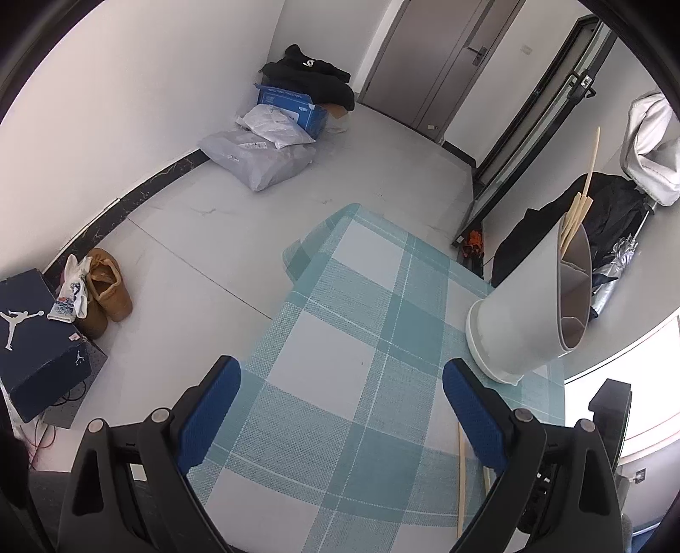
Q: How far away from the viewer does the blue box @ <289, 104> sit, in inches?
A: Approximately 37.3 inches.
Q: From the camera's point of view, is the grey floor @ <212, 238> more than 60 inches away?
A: no
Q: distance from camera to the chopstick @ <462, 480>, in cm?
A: 17.9 centimetres, roughly.
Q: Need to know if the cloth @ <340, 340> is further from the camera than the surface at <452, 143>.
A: no
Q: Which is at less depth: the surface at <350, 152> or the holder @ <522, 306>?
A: That would be the holder @ <522, 306>.
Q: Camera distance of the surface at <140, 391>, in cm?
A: It's about 45.0 centimetres away.
